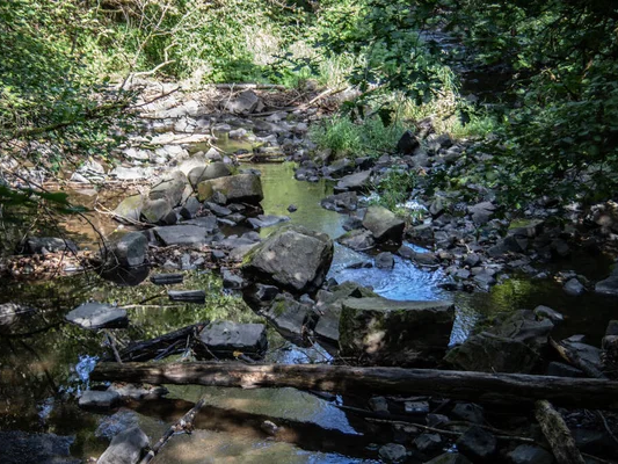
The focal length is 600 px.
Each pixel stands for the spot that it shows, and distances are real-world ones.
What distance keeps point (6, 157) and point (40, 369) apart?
147cm

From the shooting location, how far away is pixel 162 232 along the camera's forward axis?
6.59 metres

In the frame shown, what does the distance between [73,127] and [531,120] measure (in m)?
3.11

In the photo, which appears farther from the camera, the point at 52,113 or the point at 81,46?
the point at 81,46

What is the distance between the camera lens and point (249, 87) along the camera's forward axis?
12792mm

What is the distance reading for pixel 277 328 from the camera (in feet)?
15.7

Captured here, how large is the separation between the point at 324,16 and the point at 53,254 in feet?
31.1

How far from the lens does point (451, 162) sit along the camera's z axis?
370 centimetres

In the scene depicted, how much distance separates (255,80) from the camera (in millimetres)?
14074

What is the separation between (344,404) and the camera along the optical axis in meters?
3.73

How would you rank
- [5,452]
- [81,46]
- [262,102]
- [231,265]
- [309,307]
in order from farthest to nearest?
[262,102], [81,46], [231,265], [309,307], [5,452]

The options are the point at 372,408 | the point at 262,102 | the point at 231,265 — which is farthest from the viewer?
the point at 262,102

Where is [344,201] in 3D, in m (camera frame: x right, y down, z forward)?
(0.48, -0.41, 8.09)

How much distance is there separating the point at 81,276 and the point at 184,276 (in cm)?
97

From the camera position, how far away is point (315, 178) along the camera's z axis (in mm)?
9225

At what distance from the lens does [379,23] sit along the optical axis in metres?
3.07

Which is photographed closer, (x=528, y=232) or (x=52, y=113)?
(x=52, y=113)

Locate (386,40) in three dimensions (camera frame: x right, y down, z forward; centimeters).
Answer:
(39, -96, 304)

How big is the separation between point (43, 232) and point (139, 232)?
47.2 inches

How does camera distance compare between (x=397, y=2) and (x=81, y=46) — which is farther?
(x=81, y=46)

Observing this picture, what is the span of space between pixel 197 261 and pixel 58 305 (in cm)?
144

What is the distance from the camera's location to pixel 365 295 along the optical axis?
5.02m

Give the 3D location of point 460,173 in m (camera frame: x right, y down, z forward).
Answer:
(0.91, -0.35, 3.65)
